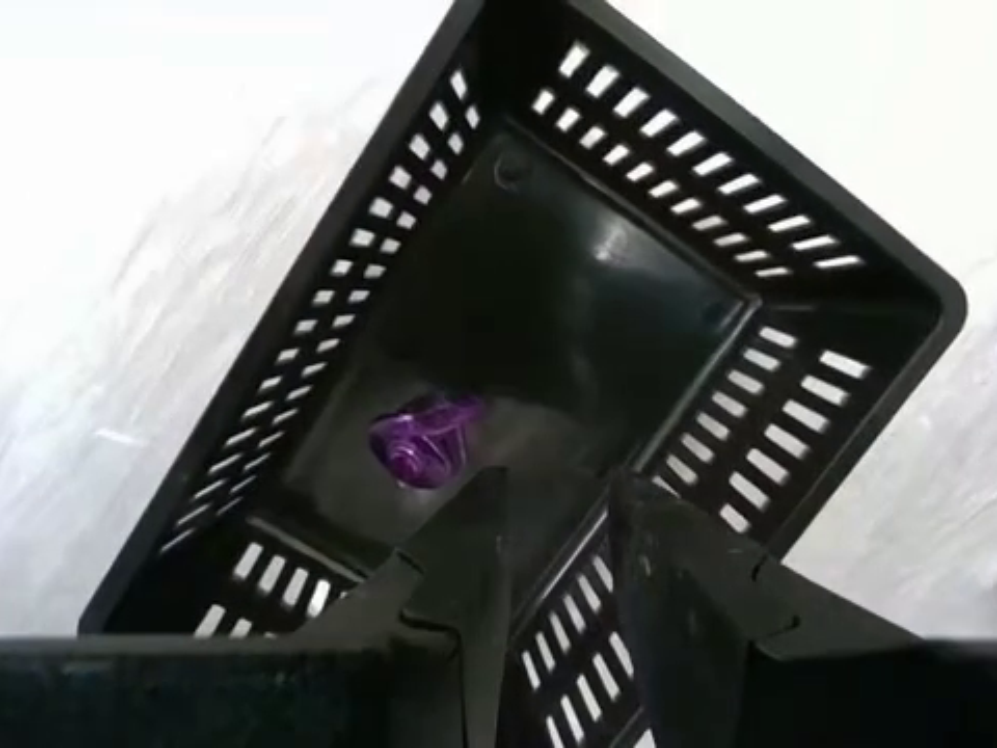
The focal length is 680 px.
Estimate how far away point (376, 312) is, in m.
0.171
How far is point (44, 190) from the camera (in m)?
0.163
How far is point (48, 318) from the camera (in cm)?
17.0
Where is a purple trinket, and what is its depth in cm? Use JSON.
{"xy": [426, 441], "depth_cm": 17.6}
